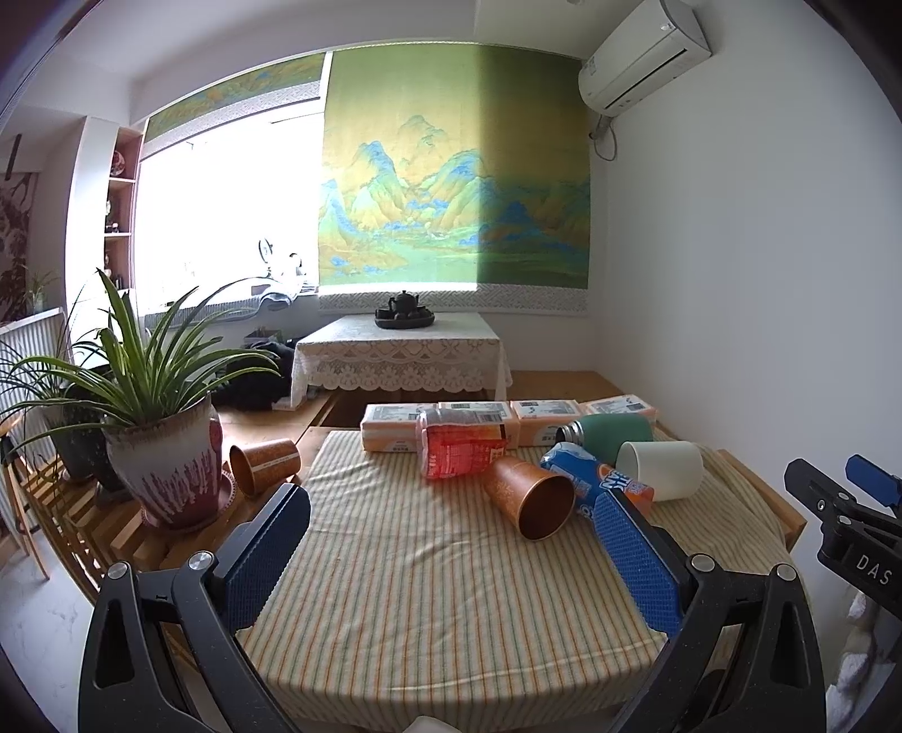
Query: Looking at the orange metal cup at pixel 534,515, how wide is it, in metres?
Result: Roughly 0.062 m.
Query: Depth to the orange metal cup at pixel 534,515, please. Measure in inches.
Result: The depth is 13.7 in.
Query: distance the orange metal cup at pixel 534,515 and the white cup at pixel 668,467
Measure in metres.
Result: Just about 0.167 m.
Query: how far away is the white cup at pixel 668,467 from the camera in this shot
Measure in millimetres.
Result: Approximately 335 mm.
